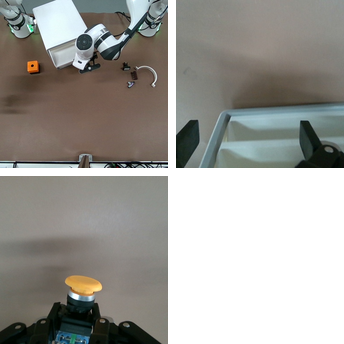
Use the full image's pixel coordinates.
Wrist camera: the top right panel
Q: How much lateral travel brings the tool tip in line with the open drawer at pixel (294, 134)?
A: right by 7.6 cm
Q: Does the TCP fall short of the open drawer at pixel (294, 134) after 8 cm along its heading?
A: yes
